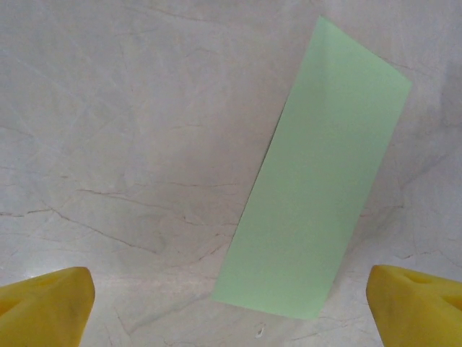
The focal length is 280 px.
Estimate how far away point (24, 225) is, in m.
0.137
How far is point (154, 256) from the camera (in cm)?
16.6
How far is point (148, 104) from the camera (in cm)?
14.9
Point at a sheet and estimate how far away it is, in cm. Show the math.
Position in the image: (317, 181)
Edges: (264, 311), (366, 49)
Apparent span = sqrt((366 - 264)**2 + (311 - 49)**2) = 281 px
Actual span ~ 20.2 cm
Distance = focal length * actual span / apparent span = 280 * 20.2 / 281 = 20.1 cm
